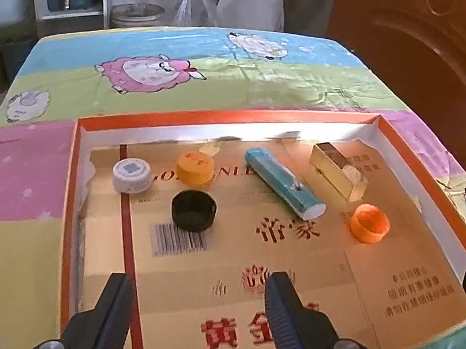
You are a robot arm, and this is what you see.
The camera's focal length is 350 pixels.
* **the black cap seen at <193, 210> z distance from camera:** 23.6 centimeters.
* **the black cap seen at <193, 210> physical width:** 3.0 centimeters.
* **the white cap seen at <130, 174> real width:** 3.0 centimeters.
